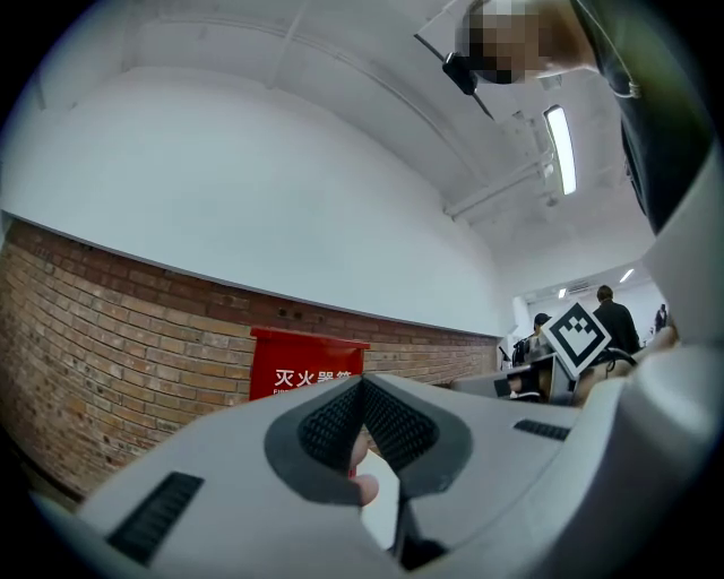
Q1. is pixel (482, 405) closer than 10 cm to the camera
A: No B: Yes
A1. B

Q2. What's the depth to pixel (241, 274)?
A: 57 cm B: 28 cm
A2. A

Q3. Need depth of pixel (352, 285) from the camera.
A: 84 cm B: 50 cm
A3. A

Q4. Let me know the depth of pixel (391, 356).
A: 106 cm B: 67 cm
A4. A

